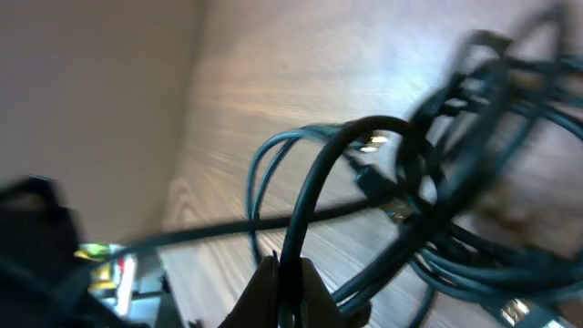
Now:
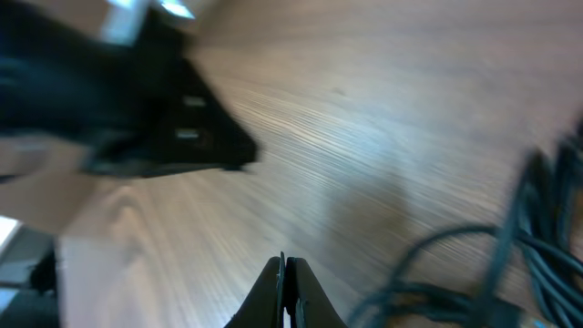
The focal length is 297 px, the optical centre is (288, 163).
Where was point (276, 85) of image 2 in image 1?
[247, 76]
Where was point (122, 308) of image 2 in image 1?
[200, 281]
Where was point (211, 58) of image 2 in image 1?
[206, 69]
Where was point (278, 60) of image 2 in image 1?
[245, 54]
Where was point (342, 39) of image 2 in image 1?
[279, 18]
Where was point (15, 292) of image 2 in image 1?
[159, 297]
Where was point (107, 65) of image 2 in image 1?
moved
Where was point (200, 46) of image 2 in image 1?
[197, 60]
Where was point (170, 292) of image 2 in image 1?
[222, 260]
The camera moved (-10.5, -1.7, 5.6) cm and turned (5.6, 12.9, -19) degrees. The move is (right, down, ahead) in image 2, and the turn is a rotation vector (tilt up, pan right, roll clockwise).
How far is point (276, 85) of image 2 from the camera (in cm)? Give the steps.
In image 1: (247, 76)
Lens distortion: small
Corrected for the turn = (247, 76) rotated by (-5.6, -12.9, 19) degrees = (206, 83)
Disparity in x = 206 - 276 = -70 px
Pixels from centre = 206 - 288 = -82 px
Depth = (focal length * move right - pixels from centre * move ahead) / disparity = (297 * (-10.5) - (-82) * 5.6) / (-70) = (-3118.5 - (-459.2)) / (-70) = -2659.3 / (-70) = 38.0 cm
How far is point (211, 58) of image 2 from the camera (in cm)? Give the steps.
In image 1: (206, 69)
Lens distortion: small
Corrected for the turn = (206, 69) rotated by (-5.6, -12.9, 19) degrees = (167, 60)
Disparity in x = 167 - 211 = -44 px
Pixels from centre = 167 - 288 = -121 px
Depth = (focal length * move right - pixels from centre * move ahead) / disparity = (297 * (-10.5) - (-121) * 5.6) / (-44) = (-3118.5 - (-677.6)) / (-44) = -2440.9 / (-44) = 55.5 cm
